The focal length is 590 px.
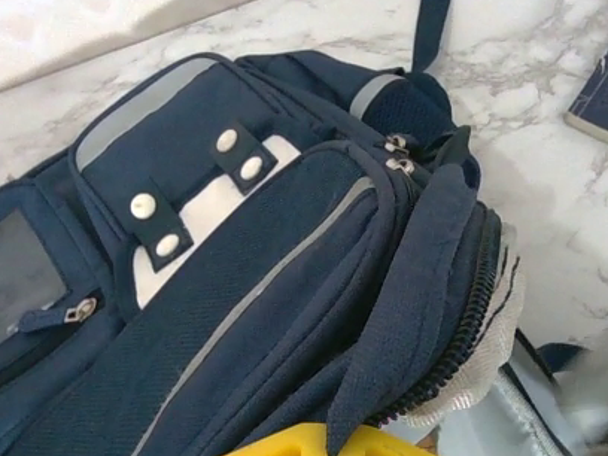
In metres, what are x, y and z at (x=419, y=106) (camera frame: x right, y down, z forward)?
(0.070, -0.073, 0.359)

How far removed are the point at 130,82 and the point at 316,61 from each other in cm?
18.2

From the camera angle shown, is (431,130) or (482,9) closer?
(431,130)

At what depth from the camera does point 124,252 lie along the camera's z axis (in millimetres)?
342

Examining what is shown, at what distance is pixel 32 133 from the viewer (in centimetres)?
48.1

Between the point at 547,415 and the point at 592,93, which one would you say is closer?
the point at 547,415

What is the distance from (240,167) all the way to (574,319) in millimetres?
222

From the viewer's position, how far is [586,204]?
383mm

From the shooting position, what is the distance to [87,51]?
0.504 metres

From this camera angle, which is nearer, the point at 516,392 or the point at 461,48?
the point at 516,392

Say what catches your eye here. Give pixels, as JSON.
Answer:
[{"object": "student bag", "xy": [225, 295]}]

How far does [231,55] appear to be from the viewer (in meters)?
0.490

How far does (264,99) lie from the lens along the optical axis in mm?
366

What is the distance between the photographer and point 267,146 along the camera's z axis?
1.135 feet

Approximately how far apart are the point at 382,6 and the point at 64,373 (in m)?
0.370

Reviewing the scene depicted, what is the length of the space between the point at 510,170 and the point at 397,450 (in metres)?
0.358

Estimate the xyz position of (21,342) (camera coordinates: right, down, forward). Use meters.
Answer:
(-0.161, 0.065, 0.334)

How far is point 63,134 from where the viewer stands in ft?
1.560
